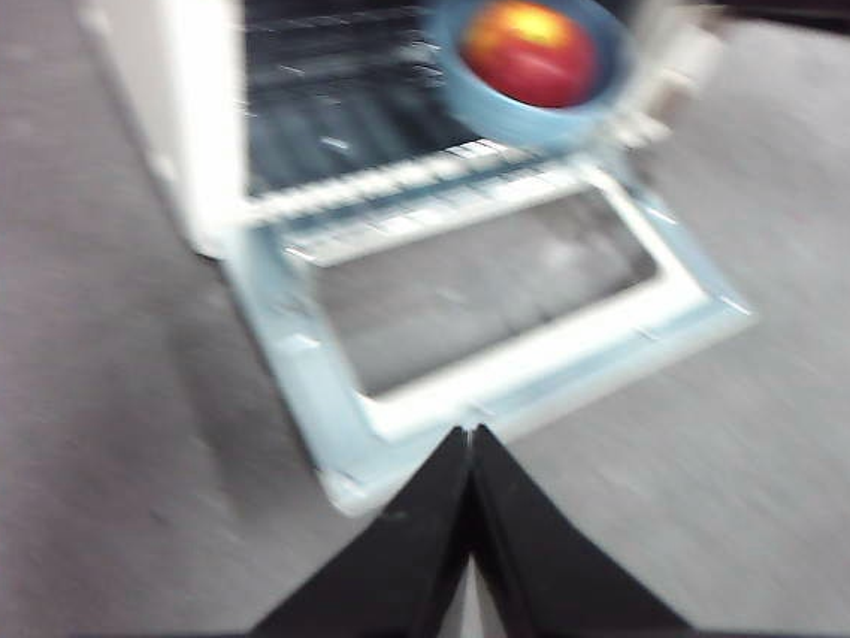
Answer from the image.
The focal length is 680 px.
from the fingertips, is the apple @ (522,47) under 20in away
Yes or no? yes
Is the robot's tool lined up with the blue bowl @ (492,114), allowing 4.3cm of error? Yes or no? yes
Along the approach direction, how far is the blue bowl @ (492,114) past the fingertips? About 319mm, forward only.
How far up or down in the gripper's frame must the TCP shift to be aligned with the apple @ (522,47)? Move the gripper 59mm up.
